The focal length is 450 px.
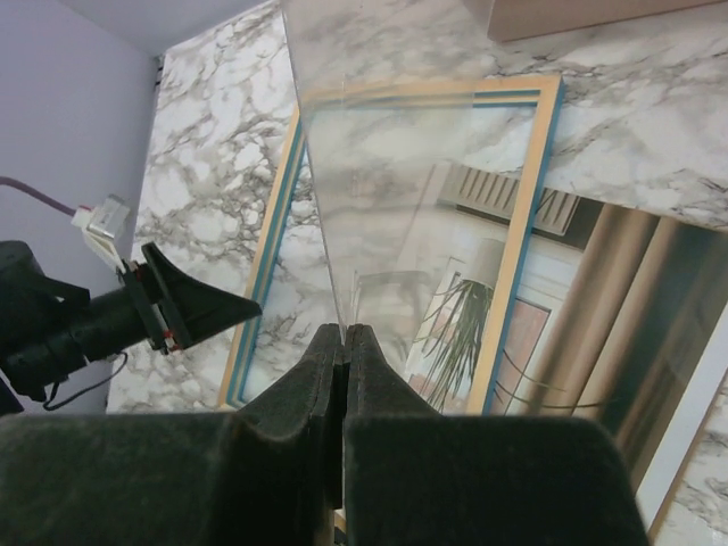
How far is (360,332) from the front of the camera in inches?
5.15

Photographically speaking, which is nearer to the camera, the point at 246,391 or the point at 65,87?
the point at 246,391

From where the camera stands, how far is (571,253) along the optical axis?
1.315ft

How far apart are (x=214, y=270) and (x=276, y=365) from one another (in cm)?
18.9

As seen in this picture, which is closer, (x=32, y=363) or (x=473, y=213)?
(x=32, y=363)

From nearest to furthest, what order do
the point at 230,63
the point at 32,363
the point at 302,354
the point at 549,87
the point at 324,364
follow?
1. the point at 324,364
2. the point at 32,363
3. the point at 549,87
4. the point at 302,354
5. the point at 230,63

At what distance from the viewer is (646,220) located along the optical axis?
1.223 feet

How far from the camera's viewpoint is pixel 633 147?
0.391 metres

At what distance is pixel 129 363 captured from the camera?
0.735m

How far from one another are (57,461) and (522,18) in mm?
502

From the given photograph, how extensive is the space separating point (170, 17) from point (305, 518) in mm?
911

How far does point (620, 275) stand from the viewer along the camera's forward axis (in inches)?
14.87

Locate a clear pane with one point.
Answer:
[408, 171]

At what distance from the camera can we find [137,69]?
0.853 metres

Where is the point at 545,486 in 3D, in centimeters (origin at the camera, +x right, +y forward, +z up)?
(1.2, 3.0, -1.4)

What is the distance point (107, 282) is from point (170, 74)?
396 millimetres

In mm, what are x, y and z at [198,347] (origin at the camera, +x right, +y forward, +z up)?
(-246, 650, -105)

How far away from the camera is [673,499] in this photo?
1.108 ft
